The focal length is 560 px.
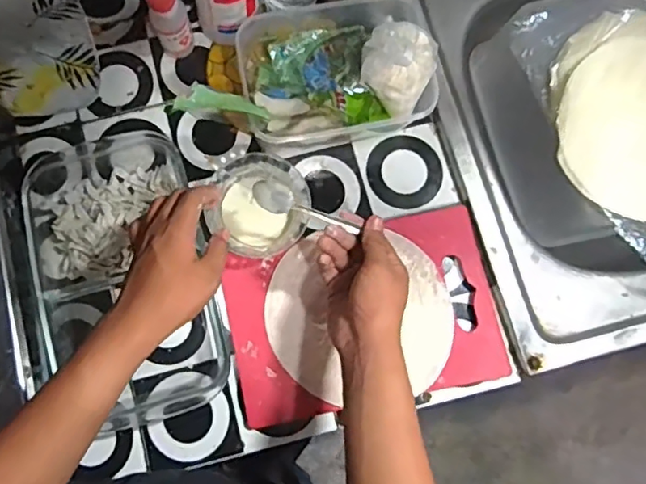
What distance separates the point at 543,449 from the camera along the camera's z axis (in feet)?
4.701

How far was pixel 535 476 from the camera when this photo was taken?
55.92 inches

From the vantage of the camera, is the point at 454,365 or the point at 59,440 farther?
the point at 454,365

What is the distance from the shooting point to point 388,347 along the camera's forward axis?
0.489 m

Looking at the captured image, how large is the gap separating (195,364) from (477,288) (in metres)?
0.313

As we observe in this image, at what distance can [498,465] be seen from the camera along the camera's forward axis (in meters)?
1.389

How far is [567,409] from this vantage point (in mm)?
1447

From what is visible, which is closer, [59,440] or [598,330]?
[59,440]

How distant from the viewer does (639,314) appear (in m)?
0.650

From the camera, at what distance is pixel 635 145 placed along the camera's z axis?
635 millimetres

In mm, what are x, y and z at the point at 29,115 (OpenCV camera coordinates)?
(-344, -148, 615)

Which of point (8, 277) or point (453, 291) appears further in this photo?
point (453, 291)

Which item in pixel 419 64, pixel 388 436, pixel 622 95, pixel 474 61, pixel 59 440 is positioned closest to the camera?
pixel 59 440

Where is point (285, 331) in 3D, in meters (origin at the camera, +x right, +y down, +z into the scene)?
(-0.044, 0.095, 0.611)

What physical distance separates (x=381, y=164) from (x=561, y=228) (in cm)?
24.6

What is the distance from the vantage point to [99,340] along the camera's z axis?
41.7cm

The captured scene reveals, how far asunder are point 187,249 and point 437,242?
0.994 feet

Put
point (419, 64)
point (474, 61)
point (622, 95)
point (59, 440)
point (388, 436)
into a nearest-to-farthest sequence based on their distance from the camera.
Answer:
point (59, 440)
point (388, 436)
point (419, 64)
point (622, 95)
point (474, 61)

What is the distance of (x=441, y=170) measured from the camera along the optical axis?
656mm

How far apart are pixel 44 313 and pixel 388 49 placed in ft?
1.398

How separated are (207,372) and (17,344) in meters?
0.188

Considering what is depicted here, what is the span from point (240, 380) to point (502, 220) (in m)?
0.336

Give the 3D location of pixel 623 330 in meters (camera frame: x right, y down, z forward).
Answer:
(0.313, 0.091, 0.642)
